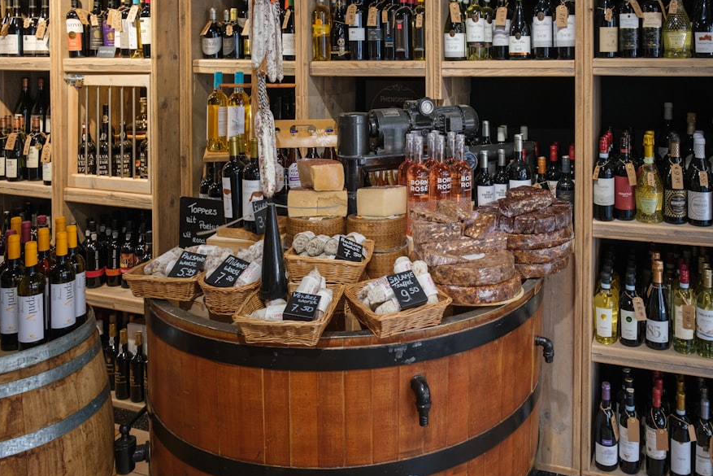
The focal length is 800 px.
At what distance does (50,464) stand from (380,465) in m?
0.83

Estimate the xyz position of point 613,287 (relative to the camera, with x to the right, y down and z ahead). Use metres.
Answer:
(0.98, 0.19, 3.06)

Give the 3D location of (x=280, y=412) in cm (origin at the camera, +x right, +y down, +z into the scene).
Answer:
(-18, 41, 189)

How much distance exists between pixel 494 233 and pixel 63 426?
1.28 meters

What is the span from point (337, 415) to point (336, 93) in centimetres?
200

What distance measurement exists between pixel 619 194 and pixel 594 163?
157mm

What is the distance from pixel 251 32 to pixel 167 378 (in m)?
1.03

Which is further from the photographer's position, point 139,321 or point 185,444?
point 139,321

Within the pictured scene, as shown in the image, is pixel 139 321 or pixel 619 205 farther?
pixel 139 321

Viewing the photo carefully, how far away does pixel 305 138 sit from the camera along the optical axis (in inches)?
102

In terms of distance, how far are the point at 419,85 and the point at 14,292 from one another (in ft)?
6.61

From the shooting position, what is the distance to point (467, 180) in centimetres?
258

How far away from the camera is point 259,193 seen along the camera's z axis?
9.27 feet

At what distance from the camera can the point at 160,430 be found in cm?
213

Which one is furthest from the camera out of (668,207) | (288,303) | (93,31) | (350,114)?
(93,31)

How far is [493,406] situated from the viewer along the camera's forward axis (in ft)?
6.86

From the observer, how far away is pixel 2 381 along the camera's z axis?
1972mm

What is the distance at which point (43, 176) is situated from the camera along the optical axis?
3.91m

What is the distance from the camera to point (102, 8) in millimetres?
3925

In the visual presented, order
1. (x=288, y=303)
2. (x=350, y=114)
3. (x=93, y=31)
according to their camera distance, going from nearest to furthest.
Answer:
(x=288, y=303) → (x=350, y=114) → (x=93, y=31)

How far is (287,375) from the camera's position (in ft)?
6.12

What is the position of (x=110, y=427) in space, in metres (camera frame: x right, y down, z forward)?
(-0.69, 0.53, 2.28)
